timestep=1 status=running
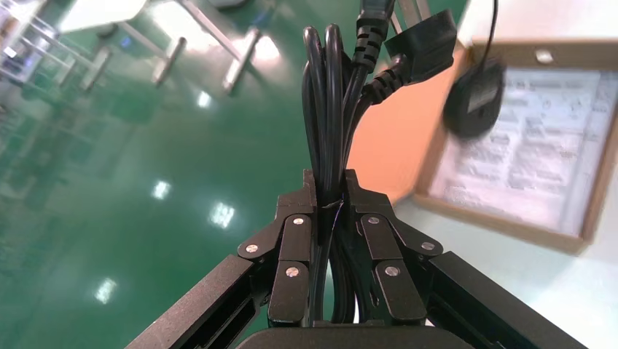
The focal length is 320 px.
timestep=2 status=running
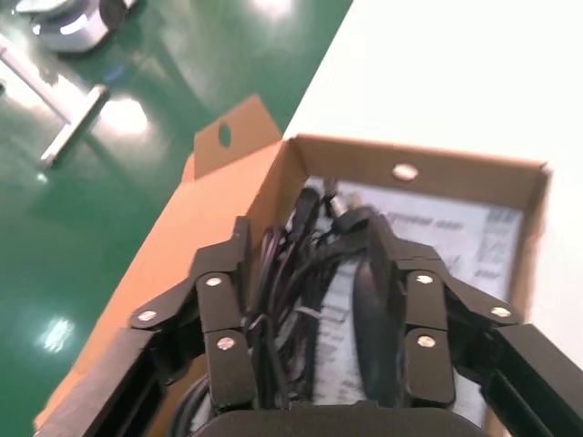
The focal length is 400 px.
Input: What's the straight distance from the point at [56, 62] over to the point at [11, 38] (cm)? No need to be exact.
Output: Straight line: 56 cm.
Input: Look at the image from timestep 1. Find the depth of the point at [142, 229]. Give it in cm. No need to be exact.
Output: Looks like 177 cm.
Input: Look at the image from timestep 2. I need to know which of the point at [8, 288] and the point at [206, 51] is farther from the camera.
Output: The point at [206, 51].
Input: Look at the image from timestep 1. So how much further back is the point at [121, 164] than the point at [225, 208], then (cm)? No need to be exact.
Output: It's 43 cm farther away.
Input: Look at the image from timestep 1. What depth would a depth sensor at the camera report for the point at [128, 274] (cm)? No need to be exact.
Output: Looks like 169 cm.
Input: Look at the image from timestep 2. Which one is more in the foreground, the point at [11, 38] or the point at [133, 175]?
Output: It's the point at [133, 175].
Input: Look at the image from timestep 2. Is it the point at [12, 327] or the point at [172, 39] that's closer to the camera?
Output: Pretty sure it's the point at [12, 327].
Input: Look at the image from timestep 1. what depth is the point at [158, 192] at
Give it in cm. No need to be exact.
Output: About 183 cm.
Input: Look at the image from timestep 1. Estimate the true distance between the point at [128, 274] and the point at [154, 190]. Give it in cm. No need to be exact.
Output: About 48 cm, straight-line.
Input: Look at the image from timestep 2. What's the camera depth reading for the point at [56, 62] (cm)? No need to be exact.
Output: Roughly 215 cm.
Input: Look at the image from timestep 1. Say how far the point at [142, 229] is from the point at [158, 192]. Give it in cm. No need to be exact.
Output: Around 23 cm.
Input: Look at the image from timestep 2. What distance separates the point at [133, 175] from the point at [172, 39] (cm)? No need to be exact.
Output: Somewhere around 90 cm.
